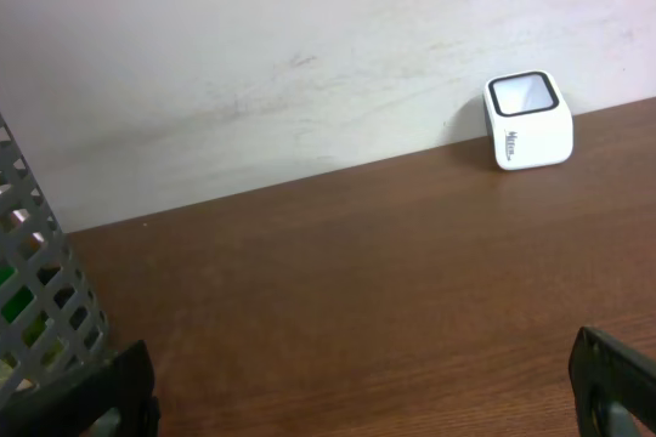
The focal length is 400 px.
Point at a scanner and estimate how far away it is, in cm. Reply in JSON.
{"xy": [530, 121], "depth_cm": 46.8}
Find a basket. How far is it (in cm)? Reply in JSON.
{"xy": [17, 279], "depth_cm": 25.2}
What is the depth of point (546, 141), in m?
0.471
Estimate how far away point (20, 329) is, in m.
0.247
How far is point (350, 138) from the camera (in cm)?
60.5
